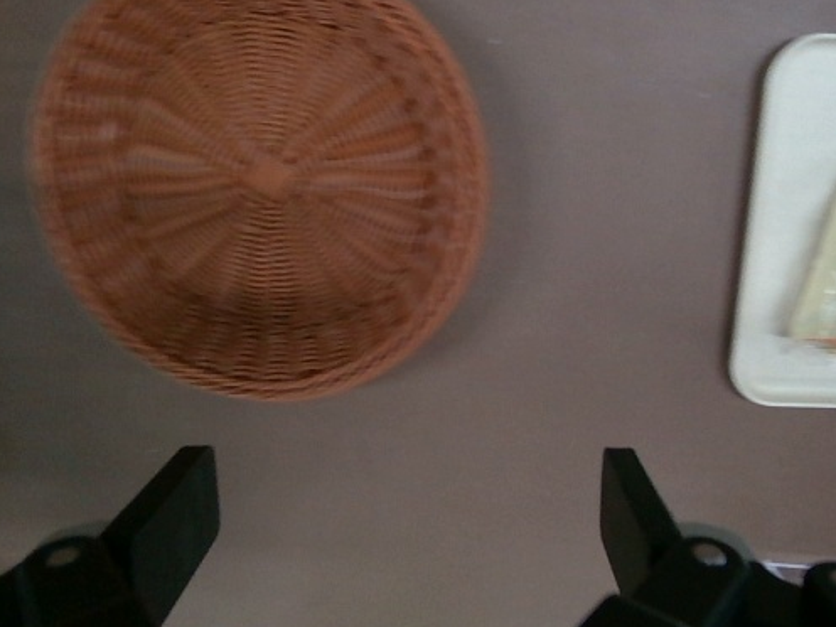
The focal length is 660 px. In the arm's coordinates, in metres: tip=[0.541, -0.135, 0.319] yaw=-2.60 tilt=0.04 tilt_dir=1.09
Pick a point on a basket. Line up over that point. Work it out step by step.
Basket: at (262, 172)
Spot straight below the gripper: (455, 255)
Offset right in the picture ≈ -0.135 m
Offset up in the picture ≈ 0.051 m
Picture right, in the arm's axes = (cos(yaw), sin(yaw)) = (cos(-2.60), sin(-2.60)) = (-0.857, -0.516)
Picture up, in the arm's axes = (-sin(yaw), cos(yaw)) = (0.516, -0.857)
Move = offset right * picture right + offset up * picture up = -0.135 * (-0.857, -0.516) + 0.051 * (0.516, -0.857) = (0.142, 0.026) m
Goal = tip + move = (0.541, -0.135) + (0.142, 0.026) = (0.683, -0.109) m
Length of the move = sqrt(0.142^2 + 0.026^2) = 0.144 m
Already lined up (within 0.02 m)? 0.144 >= 0.02, so no
